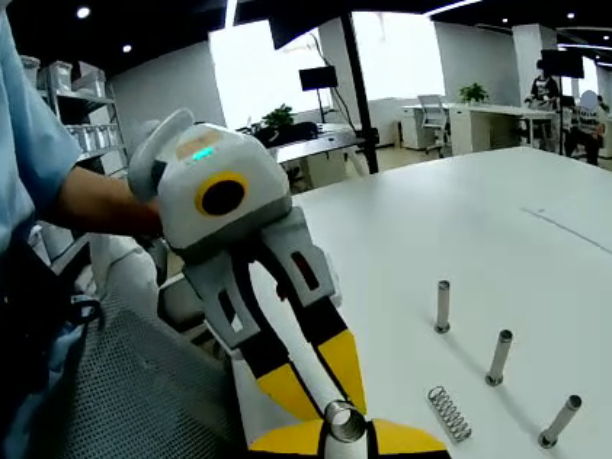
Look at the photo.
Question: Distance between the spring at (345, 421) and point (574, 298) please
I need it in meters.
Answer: 0.342 meters.

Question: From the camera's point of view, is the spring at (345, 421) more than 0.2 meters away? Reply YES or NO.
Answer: NO.

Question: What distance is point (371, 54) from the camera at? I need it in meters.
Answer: 4.232 meters.

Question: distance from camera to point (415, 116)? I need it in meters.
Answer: 4.168 meters.

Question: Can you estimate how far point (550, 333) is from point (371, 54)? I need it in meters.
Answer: 4.999 meters.

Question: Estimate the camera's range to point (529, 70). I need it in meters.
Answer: 3.774 meters.

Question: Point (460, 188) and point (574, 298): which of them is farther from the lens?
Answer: Point (460, 188).

